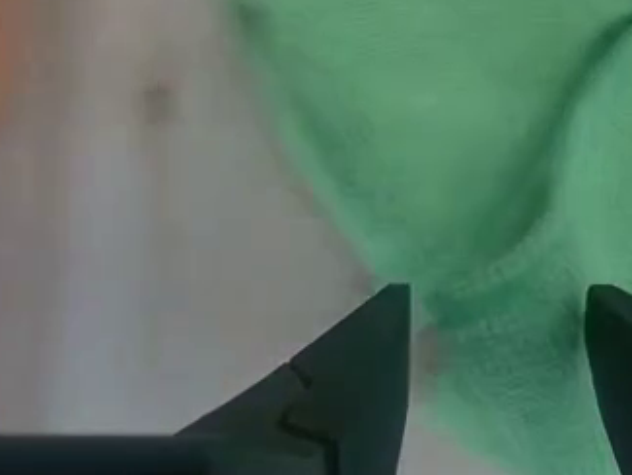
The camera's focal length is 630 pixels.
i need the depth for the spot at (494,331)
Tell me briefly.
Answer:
The depth is 5.2 in.
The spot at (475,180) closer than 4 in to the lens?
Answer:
no
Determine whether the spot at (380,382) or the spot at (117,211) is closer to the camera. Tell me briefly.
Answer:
The spot at (380,382) sits closer.
